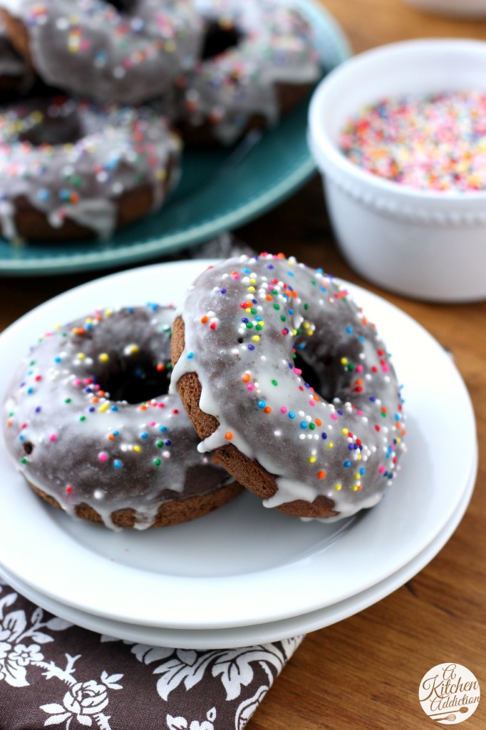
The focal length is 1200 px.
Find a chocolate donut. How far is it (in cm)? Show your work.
Position in the image: (289, 386)
Endpoints: (212, 267), (365, 506)
Size in pixels = sqrt((365 - 212)^2 + (506 - 267)^2) = 284 px
Physical size: about 8.2 cm
Distance = focal length * physical size / size in pixels = 1200 * 8.2 / 284 = 34.6 cm
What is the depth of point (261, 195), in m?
0.506
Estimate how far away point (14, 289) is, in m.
0.491
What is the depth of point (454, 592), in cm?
37.6
